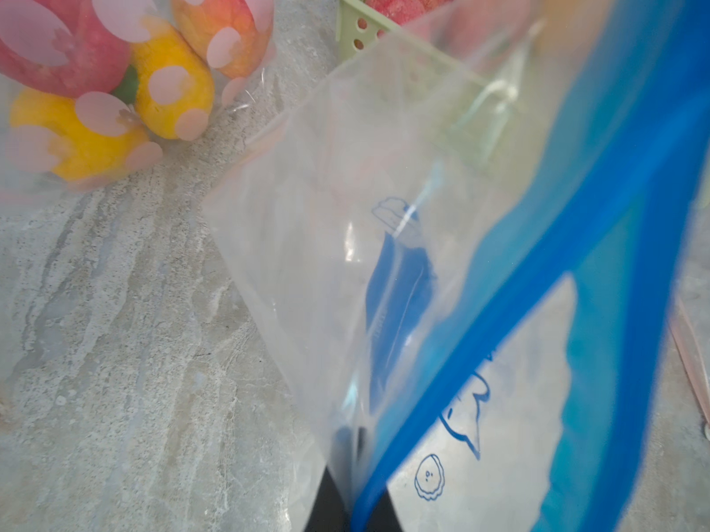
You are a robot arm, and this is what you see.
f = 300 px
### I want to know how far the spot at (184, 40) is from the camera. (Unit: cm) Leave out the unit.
16.1

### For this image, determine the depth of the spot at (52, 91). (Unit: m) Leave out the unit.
0.145

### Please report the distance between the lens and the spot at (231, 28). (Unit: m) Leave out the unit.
0.174

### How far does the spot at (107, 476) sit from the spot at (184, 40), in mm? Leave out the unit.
253

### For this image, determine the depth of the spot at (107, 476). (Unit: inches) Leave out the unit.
7.5

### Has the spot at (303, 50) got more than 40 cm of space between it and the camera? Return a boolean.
false

